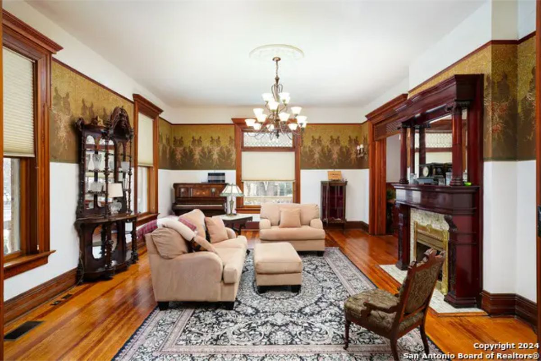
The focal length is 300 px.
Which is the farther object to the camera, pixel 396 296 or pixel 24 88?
pixel 24 88

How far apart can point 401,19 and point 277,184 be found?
5094 mm

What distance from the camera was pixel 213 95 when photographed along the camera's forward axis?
6.54 metres

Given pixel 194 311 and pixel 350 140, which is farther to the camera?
pixel 350 140

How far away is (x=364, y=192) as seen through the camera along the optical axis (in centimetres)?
771

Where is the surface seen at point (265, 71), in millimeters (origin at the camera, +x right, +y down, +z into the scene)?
(-78, -1794, 4969)

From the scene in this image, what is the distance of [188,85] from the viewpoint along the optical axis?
5863mm

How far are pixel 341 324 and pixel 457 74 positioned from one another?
305cm

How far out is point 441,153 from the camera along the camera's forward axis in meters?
3.90

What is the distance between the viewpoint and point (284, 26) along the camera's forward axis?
3508 mm

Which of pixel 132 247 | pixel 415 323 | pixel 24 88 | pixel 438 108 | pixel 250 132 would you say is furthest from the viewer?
pixel 250 132

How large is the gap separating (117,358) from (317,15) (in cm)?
374

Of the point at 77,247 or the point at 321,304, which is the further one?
the point at 77,247

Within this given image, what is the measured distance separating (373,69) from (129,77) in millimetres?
4177

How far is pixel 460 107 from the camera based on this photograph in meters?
3.32

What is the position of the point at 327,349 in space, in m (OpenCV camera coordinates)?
(0.48, 1.40, 2.51)

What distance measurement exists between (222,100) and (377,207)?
14.3ft

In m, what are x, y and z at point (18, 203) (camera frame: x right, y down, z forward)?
(-2.69, 0.24, 3.22)

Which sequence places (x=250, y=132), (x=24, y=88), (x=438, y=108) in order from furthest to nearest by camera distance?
1. (x=250, y=132)
2. (x=438, y=108)
3. (x=24, y=88)

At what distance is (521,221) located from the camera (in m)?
3.04

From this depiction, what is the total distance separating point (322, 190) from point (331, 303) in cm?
451

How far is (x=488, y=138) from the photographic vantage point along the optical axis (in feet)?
10.3

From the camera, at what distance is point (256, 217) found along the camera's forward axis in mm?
7680
